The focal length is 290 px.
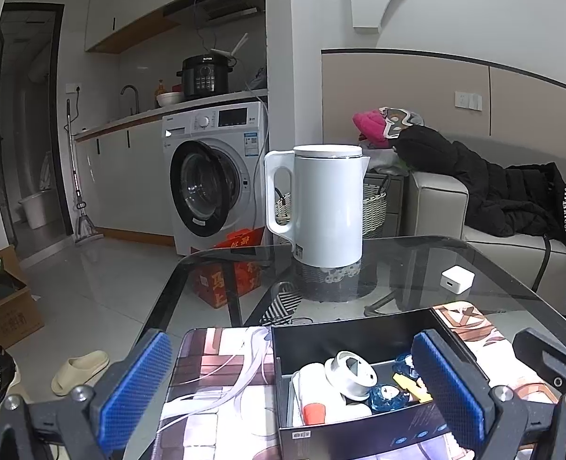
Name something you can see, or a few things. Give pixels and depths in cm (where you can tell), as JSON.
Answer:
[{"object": "white round case", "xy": [350, 374], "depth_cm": 23.5}, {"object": "glass table", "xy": [411, 259]}, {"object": "printed mat", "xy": [219, 386], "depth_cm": 27.5}]

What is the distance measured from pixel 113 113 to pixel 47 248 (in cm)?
133.3

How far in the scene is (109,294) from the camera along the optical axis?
126.9 cm

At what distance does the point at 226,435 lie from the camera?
215 millimetres

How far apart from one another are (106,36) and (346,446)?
270.3cm

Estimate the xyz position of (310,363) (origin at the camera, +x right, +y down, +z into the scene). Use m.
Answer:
(0.029, 0.142, 0.284)

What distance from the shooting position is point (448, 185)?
34.98 inches

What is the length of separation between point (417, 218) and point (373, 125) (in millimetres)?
604

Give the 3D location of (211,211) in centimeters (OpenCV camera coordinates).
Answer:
(-35.6, -9.2, 140.9)

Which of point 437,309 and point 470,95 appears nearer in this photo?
point 437,309

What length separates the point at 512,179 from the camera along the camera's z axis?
0.986m

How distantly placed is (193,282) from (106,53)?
2.702m

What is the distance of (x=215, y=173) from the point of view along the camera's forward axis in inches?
47.88

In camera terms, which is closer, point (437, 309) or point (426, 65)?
point (437, 309)

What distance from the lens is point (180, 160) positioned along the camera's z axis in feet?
4.550

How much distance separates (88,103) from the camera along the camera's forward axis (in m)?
1.926

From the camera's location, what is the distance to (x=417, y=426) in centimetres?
17.5
